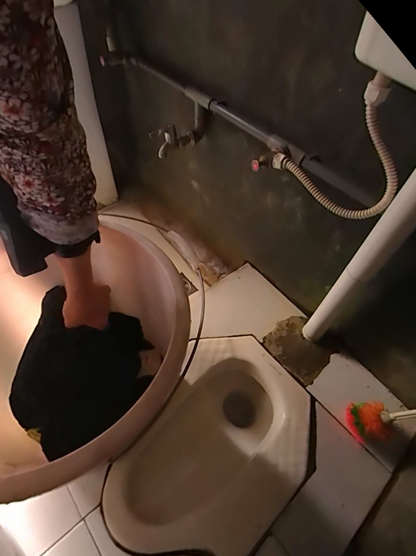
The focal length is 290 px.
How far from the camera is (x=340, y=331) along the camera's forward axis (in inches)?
28.75

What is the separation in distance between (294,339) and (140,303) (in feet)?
1.356

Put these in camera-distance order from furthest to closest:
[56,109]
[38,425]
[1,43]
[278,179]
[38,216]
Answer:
[278,179], [38,425], [38,216], [56,109], [1,43]

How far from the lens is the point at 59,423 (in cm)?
50.8

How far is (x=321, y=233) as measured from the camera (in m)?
0.622

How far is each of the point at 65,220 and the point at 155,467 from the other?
1.701ft

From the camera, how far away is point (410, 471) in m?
0.568

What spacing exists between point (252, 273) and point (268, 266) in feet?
0.179

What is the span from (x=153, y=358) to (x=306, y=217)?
45.0 cm

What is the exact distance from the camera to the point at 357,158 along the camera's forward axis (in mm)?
480

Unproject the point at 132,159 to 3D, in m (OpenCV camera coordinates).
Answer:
(-0.308, -0.478, 1.180)

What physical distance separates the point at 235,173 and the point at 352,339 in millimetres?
521

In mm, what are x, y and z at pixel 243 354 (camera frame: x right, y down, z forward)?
(88, 187, 716)

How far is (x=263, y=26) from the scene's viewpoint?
0.514m

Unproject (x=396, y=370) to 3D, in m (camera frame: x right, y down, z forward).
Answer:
(0.419, 0.206, 0.646)

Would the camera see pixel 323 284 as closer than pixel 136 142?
Yes

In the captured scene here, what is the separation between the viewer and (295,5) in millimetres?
447

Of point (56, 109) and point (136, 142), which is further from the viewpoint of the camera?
point (136, 142)

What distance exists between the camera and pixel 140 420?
0.311 metres

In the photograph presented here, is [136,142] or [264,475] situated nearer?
[264,475]

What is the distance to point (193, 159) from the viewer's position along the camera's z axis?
2.944ft

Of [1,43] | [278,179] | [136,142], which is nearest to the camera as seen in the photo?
[1,43]

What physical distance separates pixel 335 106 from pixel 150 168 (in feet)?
2.723
